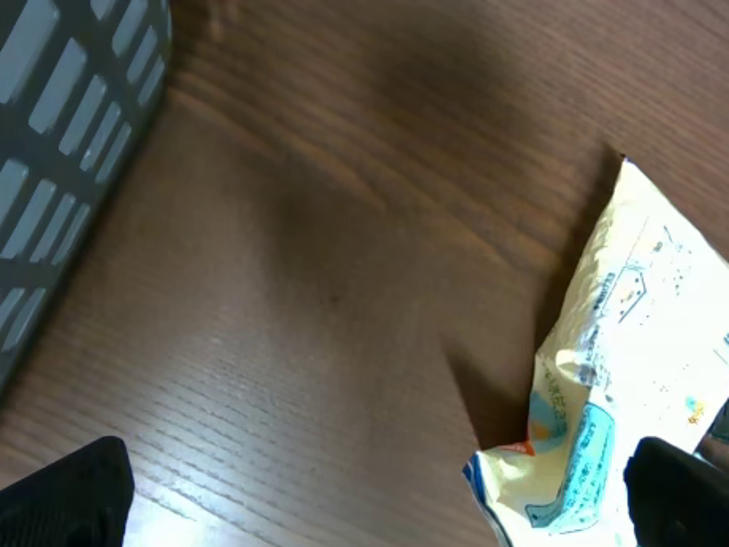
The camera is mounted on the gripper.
Starting from the middle of the photo, should the arm slide left or right to avoid the yellow-white pouch?
Answer: left
Between saying the yellow-white pouch is on the photo's right and saying it is on the photo's left, which is accurate, the second or the first?
Answer: the first
